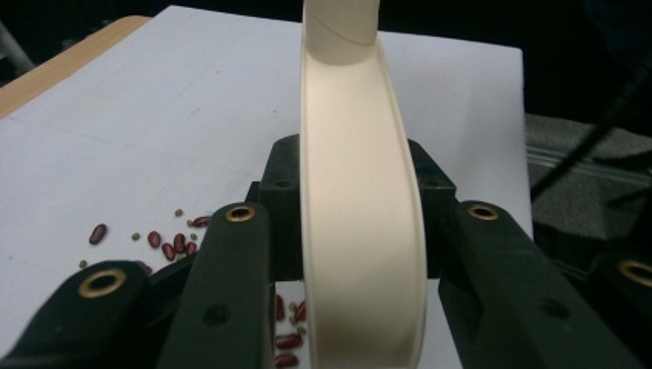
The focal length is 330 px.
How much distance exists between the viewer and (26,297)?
0.697 feet

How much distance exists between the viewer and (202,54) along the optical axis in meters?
0.409

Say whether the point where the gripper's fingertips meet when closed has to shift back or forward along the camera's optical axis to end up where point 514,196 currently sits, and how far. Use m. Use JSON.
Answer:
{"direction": "forward", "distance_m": 0.150}

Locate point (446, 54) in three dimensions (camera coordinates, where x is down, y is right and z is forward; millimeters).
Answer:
(-156, 144, 398)

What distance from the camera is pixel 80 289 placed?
57mm

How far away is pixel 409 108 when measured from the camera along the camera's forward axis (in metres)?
0.330

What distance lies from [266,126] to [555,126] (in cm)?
91.0

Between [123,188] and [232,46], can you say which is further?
[232,46]

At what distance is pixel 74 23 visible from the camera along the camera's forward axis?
130.4 cm

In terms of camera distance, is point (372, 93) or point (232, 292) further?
point (372, 93)

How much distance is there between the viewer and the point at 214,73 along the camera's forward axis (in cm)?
38.1

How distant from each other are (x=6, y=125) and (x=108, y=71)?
0.112 metres

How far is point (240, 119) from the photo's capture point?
325mm

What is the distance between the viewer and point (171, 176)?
0.277 meters

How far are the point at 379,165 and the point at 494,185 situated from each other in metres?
0.225

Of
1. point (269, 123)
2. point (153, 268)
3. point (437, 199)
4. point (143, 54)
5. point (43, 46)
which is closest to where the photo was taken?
point (437, 199)

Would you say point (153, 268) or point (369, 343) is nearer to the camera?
point (369, 343)

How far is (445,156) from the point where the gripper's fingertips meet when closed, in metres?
0.204

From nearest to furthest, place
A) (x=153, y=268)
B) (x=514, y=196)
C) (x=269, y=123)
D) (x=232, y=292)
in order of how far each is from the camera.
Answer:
(x=232, y=292), (x=153, y=268), (x=514, y=196), (x=269, y=123)

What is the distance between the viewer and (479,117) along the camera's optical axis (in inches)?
12.56

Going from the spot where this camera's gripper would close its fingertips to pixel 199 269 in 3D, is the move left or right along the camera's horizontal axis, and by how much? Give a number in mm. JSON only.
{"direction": "left", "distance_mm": 27}

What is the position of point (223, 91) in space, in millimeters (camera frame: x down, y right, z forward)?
(-100, -110, 356)

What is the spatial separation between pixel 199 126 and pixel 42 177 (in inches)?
5.27

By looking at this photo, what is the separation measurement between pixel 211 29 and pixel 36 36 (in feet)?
4.745

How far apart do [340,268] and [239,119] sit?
0.286 meters

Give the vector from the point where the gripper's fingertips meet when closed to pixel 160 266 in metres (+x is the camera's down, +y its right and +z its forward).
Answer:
(0.060, -0.116, 0.115)

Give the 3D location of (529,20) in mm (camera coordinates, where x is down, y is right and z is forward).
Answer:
(-247, 306, 497)
